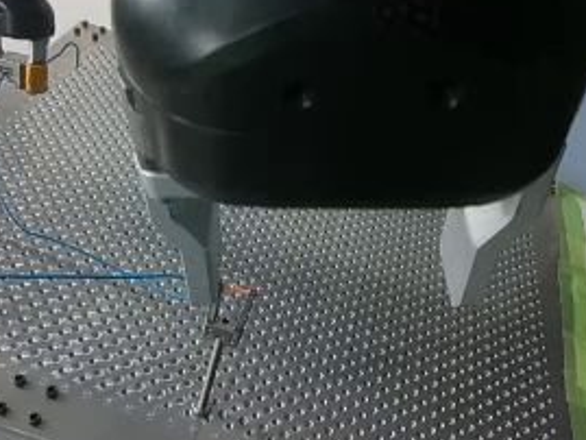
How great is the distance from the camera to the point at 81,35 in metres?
1.081

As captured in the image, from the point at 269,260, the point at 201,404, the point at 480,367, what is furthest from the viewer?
the point at 269,260

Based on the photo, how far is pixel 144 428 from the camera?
573 mm

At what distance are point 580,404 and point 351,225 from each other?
34.1 cm

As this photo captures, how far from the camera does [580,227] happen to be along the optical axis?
1.015 m

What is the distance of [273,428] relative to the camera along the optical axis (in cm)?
60.5

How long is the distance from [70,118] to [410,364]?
551mm

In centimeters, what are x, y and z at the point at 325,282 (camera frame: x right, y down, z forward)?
(3.8, 7.3, 77.7)

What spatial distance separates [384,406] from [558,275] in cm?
38.2

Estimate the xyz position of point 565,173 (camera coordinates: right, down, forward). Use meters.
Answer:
(0.468, -0.080, 1.156)

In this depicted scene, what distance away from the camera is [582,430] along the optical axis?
69.9cm

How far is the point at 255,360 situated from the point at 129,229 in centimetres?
22.3

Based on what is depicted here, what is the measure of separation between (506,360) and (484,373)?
0.041 metres

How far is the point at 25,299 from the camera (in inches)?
25.51

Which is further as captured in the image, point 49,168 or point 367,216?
point 367,216

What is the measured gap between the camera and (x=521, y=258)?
91.3 cm

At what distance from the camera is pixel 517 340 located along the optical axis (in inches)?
30.83

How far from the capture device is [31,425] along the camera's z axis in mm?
548

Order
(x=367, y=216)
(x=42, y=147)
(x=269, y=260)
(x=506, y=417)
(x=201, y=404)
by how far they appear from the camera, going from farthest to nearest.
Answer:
1. (x=367, y=216)
2. (x=42, y=147)
3. (x=269, y=260)
4. (x=506, y=417)
5. (x=201, y=404)

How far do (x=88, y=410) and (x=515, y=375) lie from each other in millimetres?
457

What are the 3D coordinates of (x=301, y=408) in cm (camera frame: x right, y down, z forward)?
(0.8, 18.1, 63.0)

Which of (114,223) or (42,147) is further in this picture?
(42,147)

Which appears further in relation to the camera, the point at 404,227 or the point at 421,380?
the point at 404,227
